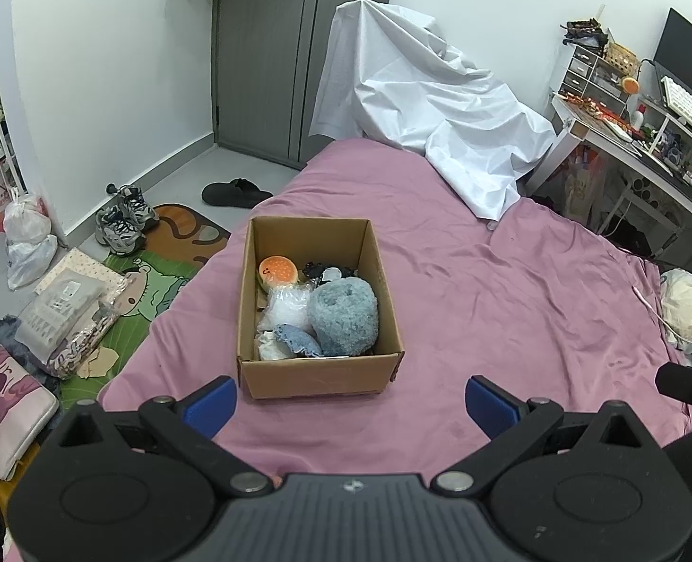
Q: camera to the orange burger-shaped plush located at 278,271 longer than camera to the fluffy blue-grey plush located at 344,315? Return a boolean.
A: true
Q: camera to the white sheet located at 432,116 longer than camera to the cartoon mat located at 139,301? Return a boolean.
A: false
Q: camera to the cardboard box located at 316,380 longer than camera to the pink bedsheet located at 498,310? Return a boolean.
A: false
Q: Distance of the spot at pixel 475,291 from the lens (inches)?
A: 20.0
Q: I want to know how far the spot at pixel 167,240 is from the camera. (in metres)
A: 1.134
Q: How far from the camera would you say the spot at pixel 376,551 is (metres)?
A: 0.038
